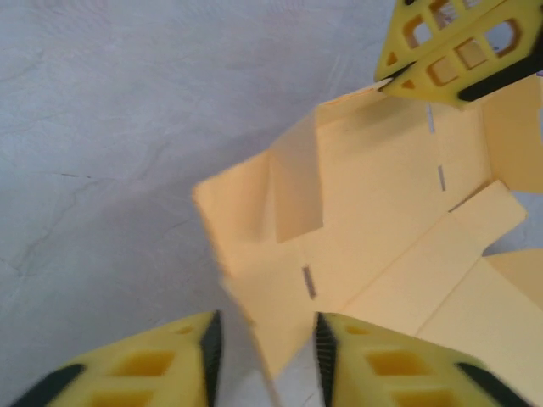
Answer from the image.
i need the depth for the paper box at [373, 229]
Roughly is fine. Answer: I'd say 21 centimeters.
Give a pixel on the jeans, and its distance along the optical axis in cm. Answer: I can't tell, because I don't see any jeans.
